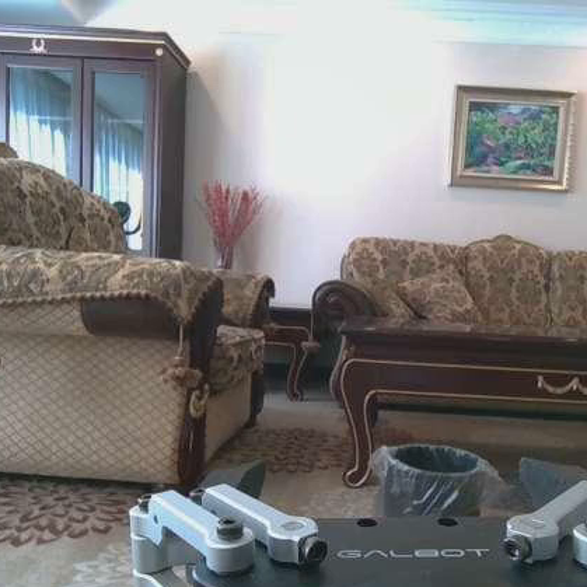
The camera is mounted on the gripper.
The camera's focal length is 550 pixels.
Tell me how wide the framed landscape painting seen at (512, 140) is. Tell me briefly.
Somewhere near 0.8 m.

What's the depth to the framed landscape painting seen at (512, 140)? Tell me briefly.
Looks like 3.7 m.

